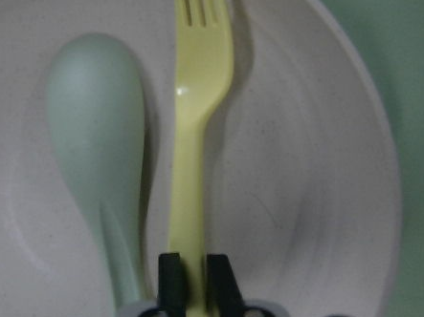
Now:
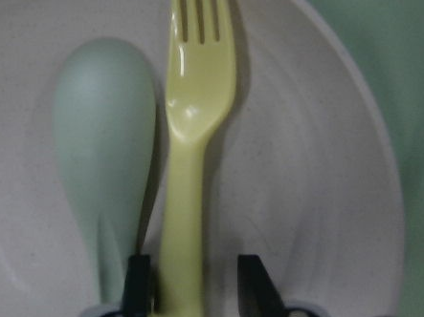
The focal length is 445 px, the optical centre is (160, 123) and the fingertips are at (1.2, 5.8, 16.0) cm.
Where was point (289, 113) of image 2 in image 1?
[290, 92]
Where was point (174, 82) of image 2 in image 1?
[179, 66]
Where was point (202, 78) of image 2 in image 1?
[204, 59]
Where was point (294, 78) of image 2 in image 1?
[294, 59]
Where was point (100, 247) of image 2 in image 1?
[105, 230]
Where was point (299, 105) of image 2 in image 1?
[299, 84]
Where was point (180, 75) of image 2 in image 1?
[186, 57]
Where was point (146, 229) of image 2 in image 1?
[147, 210]
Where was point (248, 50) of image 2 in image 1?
[250, 33]
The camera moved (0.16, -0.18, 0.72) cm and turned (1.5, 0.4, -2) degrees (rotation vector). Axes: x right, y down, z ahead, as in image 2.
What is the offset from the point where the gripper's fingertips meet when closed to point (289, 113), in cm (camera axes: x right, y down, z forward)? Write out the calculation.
Match in image 1: (290, 92)
Lens distortion: small
With the camera's turn undone = (290, 92) rotated by (-1.5, -0.4, 2) degrees = (287, 108)
Shift in y = 108 - 113 = -5 px, too small to triangulate
Depth ~ 14.6 cm
Right of the camera = (x - centre x) * depth / focal length = (289 - 160) * 14.6 / 445 = 4.2 cm
Down from the camera = (y - centre y) * depth / focal length = (113 - 123) * 14.6 / 445 = -0.3 cm
Offset = (right, down, depth) - fingertips = (4.2, -0.3, 14.6) - (1.2, 5.8, 16.0) = (3.0, -6.1, -1.4) cm
Is that point where the fingertips would close? no
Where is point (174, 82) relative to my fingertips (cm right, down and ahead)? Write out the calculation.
Match in image 1: (179, 66)
Lens distortion: small
With the camera's turn undone = (179, 66) rotated by (-1.5, -0.4, 2) degrees = (178, 78)
Shift in x = 178 - 174 = 4 px, too small to triangulate
Depth ~ 14.9 cm
Right of the camera = (x - centre x) * depth / focal length = (174 - 160) * 14.9 / 445 = 0.5 cm
Down from the camera = (y - centre y) * depth / focal length = (82 - 123) * 14.9 / 445 = -1.4 cm
Offset = (right, down, depth) - fingertips = (0.5, -1.4, 14.9) - (1.2, 5.8, 16.0) = (-0.7, -7.2, -1.1) cm
Is that point where the fingertips would close? no
